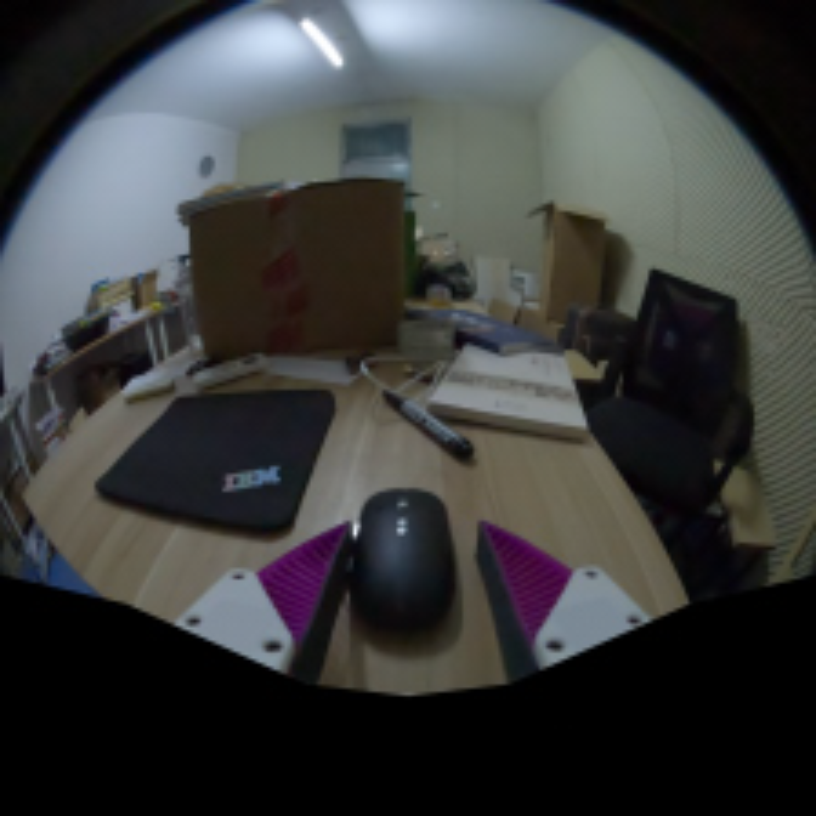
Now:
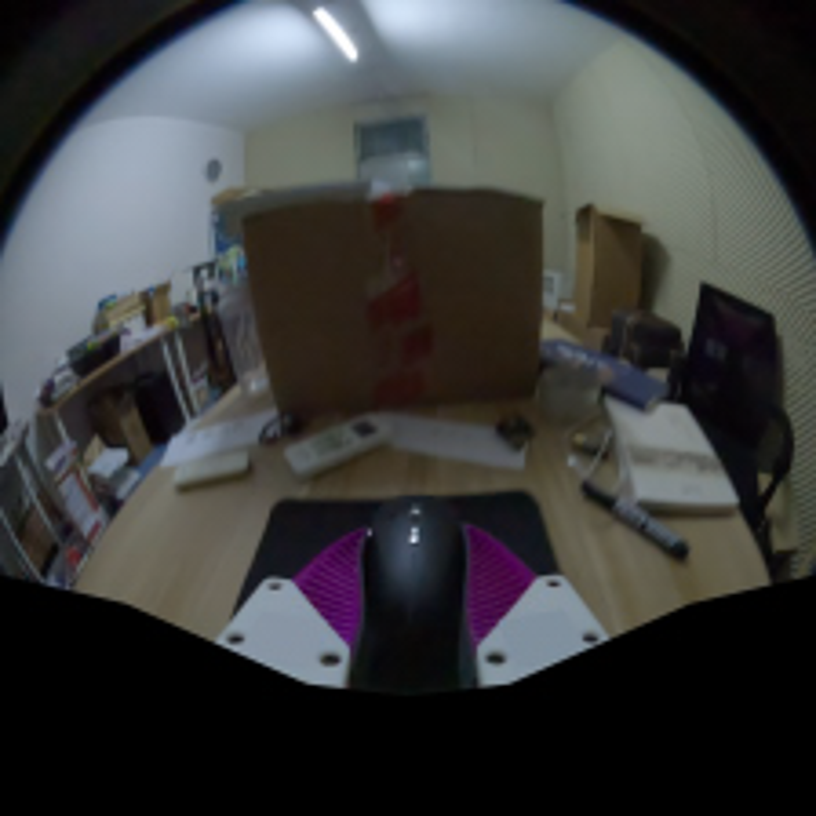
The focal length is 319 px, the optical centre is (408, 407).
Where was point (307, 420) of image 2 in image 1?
[219, 360]
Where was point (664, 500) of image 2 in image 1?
[460, 407]
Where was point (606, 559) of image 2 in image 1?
[372, 441]
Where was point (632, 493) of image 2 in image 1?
[427, 398]
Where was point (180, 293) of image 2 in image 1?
[166, 281]
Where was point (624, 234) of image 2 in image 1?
[586, 231]
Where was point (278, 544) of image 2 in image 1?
[166, 418]
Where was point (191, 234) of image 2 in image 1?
[181, 226]
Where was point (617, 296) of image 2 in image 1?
[576, 292]
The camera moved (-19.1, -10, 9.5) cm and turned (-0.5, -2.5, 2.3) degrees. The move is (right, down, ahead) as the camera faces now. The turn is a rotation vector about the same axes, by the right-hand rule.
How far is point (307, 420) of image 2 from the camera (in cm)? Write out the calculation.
In image 1: (219, 360)
Lens distortion: too large to triangulate
Depth by eye ~ 46.3 cm
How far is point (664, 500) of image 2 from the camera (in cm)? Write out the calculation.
In image 1: (460, 407)
Lens distortion: too large to triangulate
Depth by eye ~ 23.0 cm
